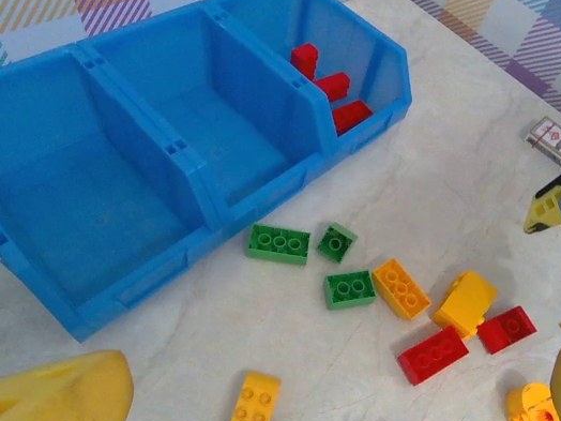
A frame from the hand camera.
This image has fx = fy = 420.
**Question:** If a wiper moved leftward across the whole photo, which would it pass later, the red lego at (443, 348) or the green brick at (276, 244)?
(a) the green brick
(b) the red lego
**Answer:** a

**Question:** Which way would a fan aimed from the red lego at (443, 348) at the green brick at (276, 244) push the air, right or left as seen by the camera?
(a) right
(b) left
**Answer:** b

